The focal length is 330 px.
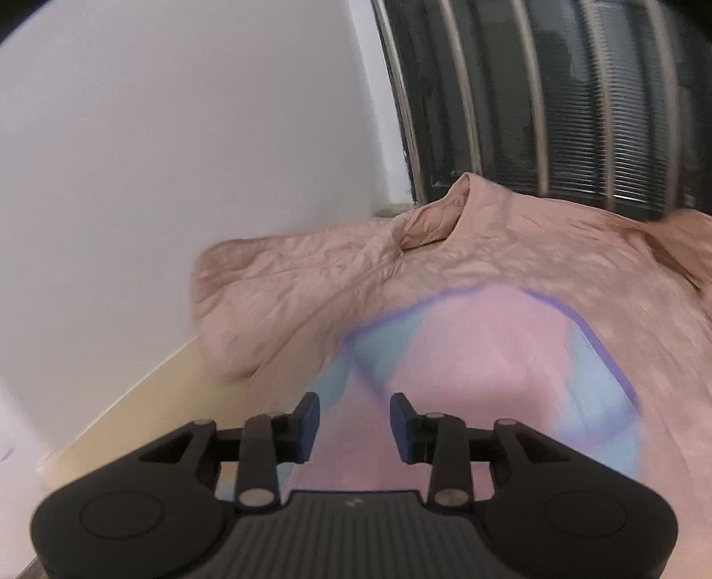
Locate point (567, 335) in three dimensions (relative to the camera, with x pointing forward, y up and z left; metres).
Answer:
(0.286, -0.012, -0.214)

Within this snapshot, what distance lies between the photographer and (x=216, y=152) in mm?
428

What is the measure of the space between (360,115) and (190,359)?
2.059 feet

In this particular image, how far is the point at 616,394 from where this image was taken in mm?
208

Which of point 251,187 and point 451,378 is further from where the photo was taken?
point 251,187

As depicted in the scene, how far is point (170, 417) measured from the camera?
324mm

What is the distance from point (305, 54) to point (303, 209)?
0.337 m

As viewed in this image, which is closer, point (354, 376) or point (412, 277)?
point (354, 376)

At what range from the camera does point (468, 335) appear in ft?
1.061

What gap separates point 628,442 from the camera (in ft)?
0.549

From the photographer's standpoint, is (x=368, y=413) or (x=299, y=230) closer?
(x=368, y=413)

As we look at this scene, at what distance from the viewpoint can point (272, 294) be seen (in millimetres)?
485

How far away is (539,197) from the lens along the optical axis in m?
0.520

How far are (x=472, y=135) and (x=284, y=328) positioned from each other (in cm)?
48.5

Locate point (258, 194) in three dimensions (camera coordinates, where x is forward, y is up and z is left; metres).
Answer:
(0.509, 0.215, 0.162)

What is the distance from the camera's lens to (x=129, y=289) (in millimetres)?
373

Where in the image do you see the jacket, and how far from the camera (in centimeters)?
(311,285), 48.3 centimeters

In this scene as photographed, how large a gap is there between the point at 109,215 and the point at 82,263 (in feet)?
0.236
